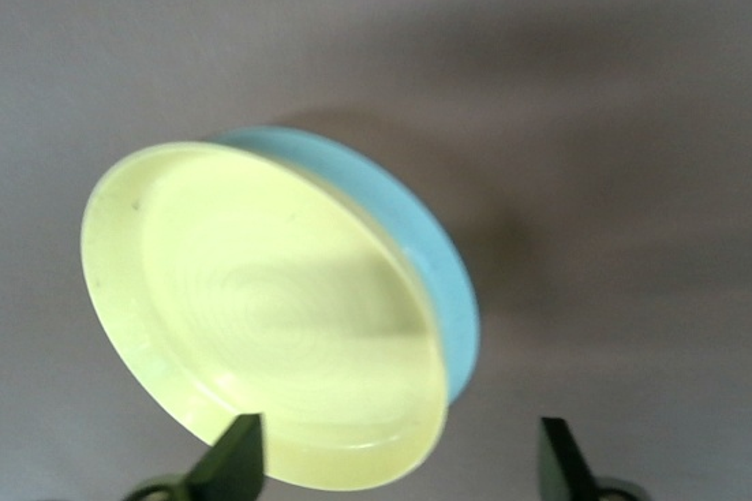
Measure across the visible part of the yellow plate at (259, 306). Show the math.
Actual span ~ 18.0 cm
Opposite edges: (117, 163), (417, 463)
Span in the image = sqrt((417 - 117)**2 + (463 - 163)**2) = 424 px
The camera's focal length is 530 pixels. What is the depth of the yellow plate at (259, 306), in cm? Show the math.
Distance from the camera = focal length * actual span / span in the image = 530 * 18.0 / 424 = 22.5 cm
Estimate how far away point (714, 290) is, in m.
0.202
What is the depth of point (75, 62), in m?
0.257
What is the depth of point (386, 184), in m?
0.198
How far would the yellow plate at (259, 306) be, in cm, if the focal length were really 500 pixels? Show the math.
Distance from the camera = focal length * actual span / span in the image = 500 * 18.0 / 424 = 21.2 cm
